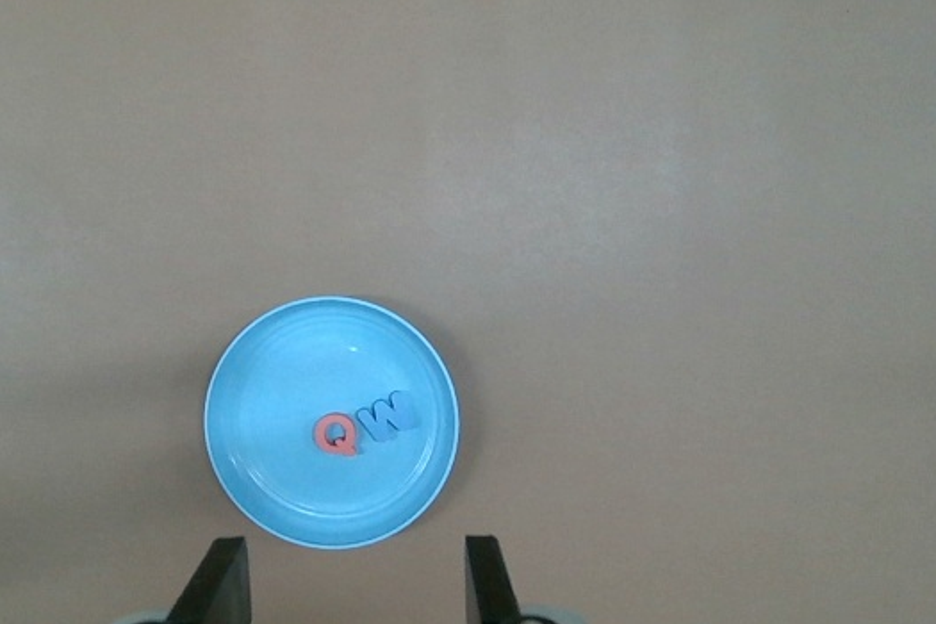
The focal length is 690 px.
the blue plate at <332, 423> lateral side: Left
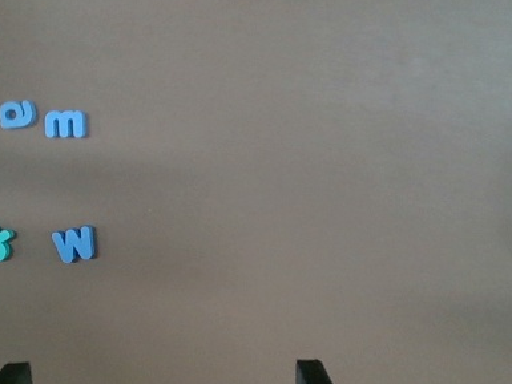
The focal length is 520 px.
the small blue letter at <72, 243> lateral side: Left
